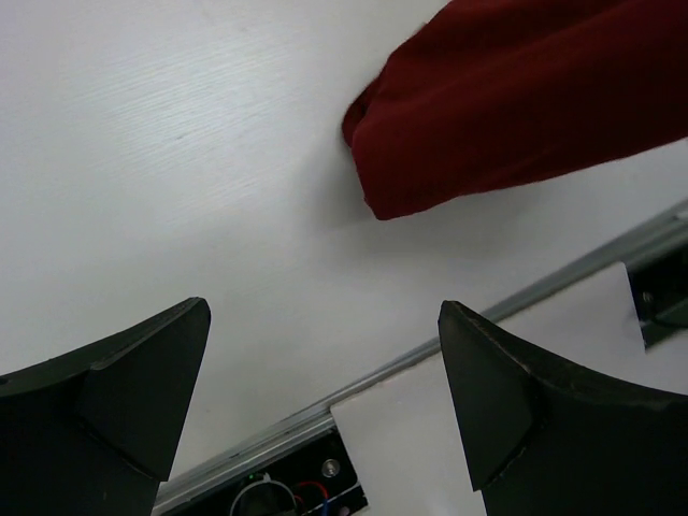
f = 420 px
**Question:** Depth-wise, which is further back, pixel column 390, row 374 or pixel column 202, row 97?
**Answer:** When pixel column 390, row 374 and pixel column 202, row 97 are compared by camera distance, the farther is pixel column 390, row 374.

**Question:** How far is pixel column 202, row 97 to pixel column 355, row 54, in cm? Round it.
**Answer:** The 3D distance between pixel column 202, row 97 and pixel column 355, row 54 comes to 16 cm.

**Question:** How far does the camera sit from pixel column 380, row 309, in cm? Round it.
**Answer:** From where the picture was taken, pixel column 380, row 309 is about 45 cm away.

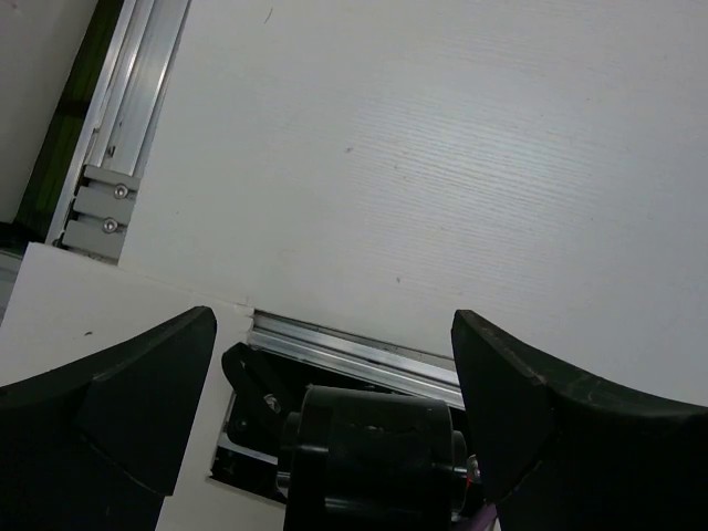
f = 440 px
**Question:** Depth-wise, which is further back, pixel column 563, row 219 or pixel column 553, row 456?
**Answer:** When pixel column 563, row 219 and pixel column 553, row 456 are compared by camera distance, the farther is pixel column 563, row 219.

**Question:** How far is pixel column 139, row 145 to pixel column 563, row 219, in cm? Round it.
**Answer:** The 3D distance between pixel column 139, row 145 and pixel column 563, row 219 comes to 34 cm.

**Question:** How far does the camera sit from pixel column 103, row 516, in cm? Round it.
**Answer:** From where the picture was taken, pixel column 103, row 516 is about 9 cm away.

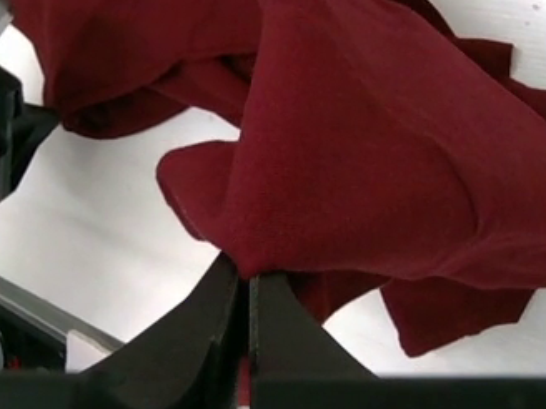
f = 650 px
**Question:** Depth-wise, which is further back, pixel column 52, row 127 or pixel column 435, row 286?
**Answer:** When pixel column 52, row 127 and pixel column 435, row 286 are compared by camera distance, the farther is pixel column 52, row 127.

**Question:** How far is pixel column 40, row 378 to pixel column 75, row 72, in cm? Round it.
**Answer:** The 3D distance between pixel column 40, row 378 and pixel column 75, row 72 comes to 44 cm.

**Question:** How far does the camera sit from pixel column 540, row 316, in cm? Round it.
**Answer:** From where the picture was taken, pixel column 540, row 316 is about 34 cm away.

